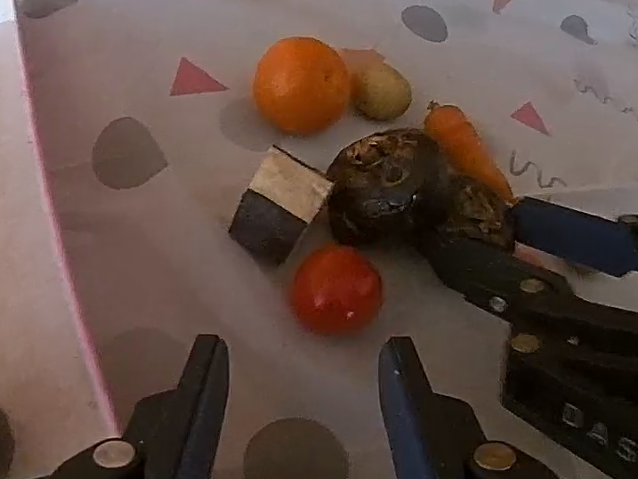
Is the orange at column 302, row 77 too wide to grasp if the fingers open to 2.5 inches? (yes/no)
no
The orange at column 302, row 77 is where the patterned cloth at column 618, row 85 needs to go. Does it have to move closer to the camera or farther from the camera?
closer
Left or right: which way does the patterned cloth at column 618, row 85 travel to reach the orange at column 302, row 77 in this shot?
left
